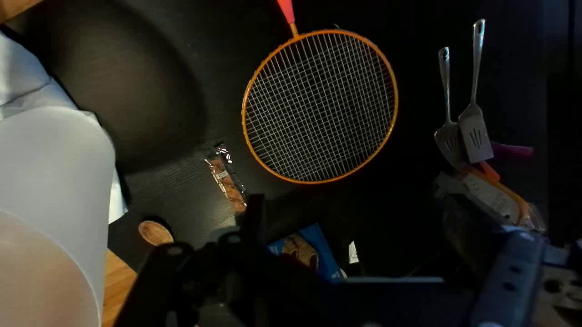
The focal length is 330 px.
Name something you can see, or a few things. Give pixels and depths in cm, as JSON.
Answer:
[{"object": "packet", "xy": [228, 183], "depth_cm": 64.2}, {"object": "tennis racket", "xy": [320, 107], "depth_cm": 60.8}, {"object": "wooden spoon", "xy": [156, 232], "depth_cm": 65.0}]

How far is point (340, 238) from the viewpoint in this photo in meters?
0.78

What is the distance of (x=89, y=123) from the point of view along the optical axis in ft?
1.69

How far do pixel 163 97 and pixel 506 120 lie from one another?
700 millimetres

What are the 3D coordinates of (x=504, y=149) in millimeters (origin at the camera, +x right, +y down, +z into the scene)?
(483, -38, 765)

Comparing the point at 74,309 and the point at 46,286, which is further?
the point at 46,286

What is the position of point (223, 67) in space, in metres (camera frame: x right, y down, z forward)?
(-0.113, -0.159, 0.543)

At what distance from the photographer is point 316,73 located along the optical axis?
22.67 inches

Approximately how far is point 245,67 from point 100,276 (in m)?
0.36

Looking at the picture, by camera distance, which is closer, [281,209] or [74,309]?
[74,309]

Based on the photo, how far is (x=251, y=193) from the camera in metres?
0.67

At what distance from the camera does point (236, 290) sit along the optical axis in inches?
4.60

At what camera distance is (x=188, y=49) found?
518 mm

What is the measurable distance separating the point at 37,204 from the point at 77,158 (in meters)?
0.14

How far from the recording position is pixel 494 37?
0.62m

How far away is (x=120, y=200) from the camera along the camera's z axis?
1.901ft

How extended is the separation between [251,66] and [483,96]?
47.9 centimetres

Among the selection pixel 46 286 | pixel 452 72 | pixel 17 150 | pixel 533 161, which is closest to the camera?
pixel 17 150
